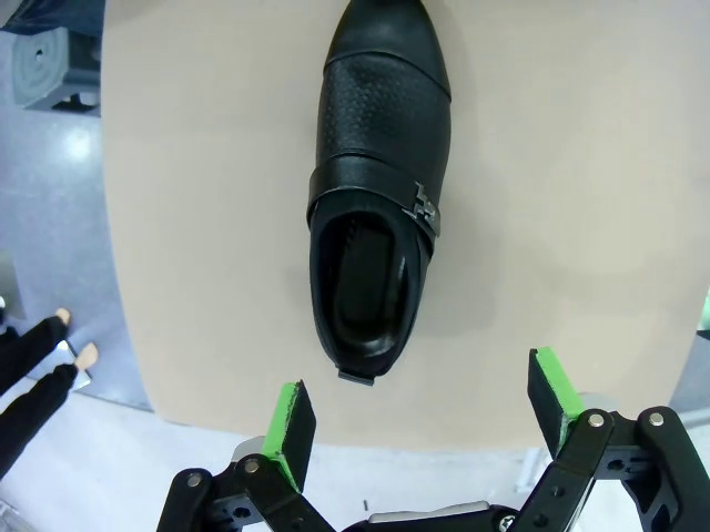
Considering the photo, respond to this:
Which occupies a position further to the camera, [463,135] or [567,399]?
[463,135]

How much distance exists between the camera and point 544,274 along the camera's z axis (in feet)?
1.037

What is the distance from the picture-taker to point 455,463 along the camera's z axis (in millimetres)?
1584

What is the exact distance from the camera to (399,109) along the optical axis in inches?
9.18

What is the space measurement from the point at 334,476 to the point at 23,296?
5.768 feet

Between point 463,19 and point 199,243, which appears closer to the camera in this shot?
point 463,19

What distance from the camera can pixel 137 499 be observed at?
6.156 feet

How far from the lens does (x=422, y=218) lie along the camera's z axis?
231 millimetres

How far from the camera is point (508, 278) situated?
32.0 cm

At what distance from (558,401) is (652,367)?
358 mm

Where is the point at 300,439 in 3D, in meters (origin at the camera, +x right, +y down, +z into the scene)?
(-0.018, 0.053, 0.119)

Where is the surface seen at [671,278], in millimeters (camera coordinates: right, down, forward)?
(304, 6, 307)

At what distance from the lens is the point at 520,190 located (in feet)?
0.967

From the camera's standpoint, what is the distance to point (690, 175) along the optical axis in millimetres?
272

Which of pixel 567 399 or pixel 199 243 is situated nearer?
pixel 567 399

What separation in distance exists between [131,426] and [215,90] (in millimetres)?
1914

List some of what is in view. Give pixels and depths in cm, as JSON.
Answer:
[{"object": "shoe", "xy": [377, 200], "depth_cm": 21.2}]

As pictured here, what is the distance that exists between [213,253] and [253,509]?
276 mm
